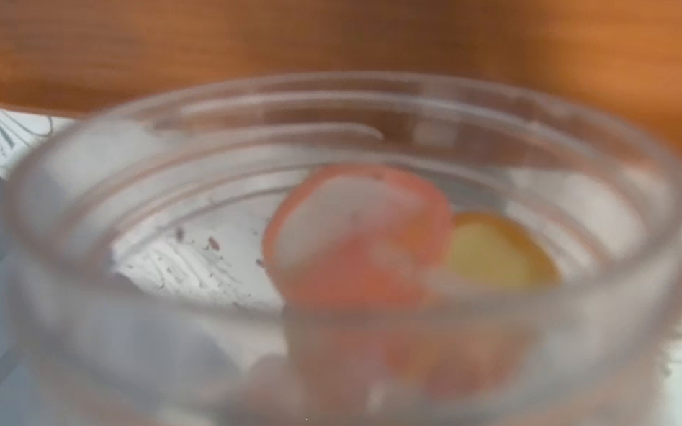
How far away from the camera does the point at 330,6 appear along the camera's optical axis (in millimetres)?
94

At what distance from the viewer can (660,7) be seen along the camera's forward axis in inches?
2.64

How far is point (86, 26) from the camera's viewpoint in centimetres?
14.2

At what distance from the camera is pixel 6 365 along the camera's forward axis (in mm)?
353

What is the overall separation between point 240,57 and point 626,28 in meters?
0.08

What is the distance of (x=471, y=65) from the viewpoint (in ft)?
0.29

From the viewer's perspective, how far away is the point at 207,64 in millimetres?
125

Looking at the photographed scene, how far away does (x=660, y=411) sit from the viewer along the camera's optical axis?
142 millimetres

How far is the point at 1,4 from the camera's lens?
0.523 ft

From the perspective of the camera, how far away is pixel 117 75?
6.07 inches

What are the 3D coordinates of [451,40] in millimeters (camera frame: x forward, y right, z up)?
(86, 19, 28)

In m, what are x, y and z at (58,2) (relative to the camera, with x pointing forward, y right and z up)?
(0.141, -0.080, 0.055)

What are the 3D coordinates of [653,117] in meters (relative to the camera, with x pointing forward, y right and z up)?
(0.078, 0.050, 0.014)
